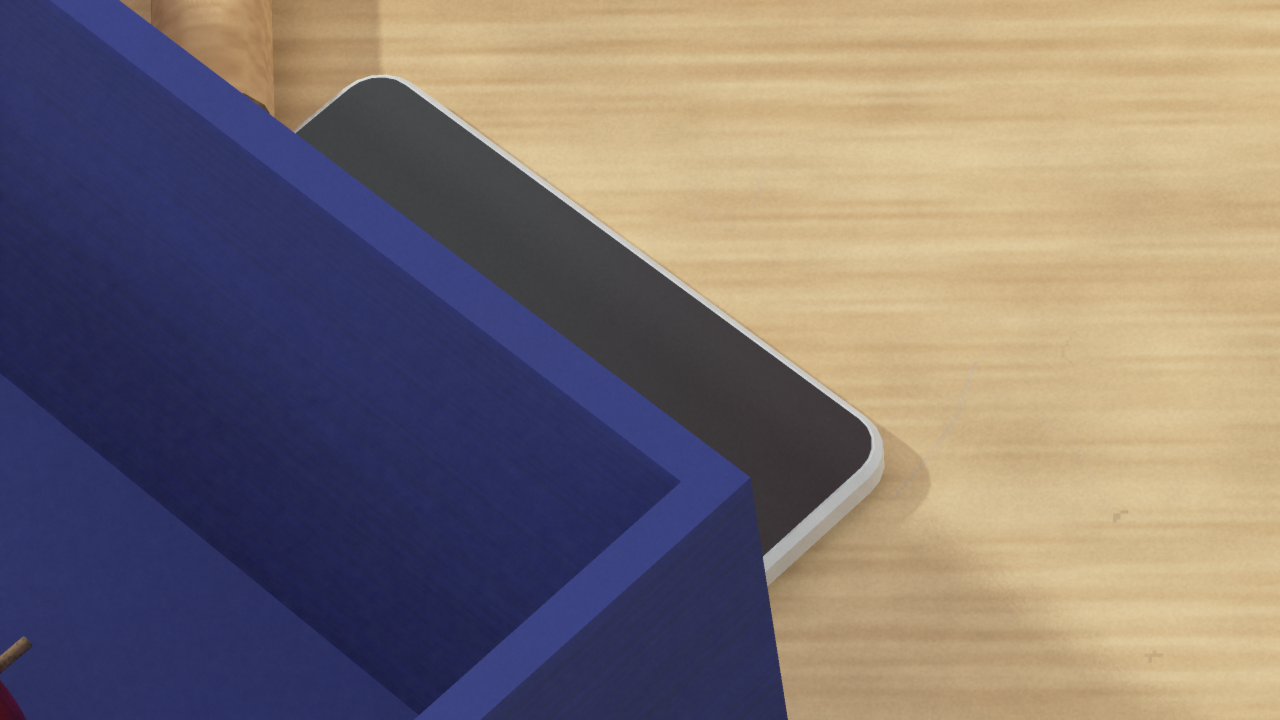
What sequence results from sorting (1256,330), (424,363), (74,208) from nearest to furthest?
1. (424,363)
2. (74,208)
3. (1256,330)

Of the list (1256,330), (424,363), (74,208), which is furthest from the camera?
(1256,330)

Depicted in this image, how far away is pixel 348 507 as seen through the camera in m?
1.000

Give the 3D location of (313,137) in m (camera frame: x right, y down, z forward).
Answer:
(-0.066, -0.045, 1.128)

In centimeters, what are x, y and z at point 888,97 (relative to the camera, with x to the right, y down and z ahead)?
(5.1, -5.3, 112.9)

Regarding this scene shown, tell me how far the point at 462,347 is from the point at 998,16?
10.41 inches

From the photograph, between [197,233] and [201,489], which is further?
[201,489]

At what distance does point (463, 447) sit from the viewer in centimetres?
93.5

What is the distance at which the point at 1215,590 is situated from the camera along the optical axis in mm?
1051

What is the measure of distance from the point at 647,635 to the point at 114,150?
15.5 centimetres

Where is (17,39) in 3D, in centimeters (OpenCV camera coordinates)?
(-10.9, -5.6, 96.8)

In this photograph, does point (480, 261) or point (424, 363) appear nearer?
point (424, 363)

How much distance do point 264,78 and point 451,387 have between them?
0.218 meters

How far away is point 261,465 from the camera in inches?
40.23

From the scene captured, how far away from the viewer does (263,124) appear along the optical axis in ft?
3.024

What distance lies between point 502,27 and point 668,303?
0.288 ft

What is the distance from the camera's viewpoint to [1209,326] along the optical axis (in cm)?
108.7

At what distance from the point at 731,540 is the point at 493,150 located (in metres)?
0.258

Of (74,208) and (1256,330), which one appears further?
(1256,330)

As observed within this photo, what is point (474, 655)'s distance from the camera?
1002 millimetres

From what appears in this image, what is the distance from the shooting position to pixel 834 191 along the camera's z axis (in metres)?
1.116

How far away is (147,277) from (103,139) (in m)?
0.039

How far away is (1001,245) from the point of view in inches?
43.45
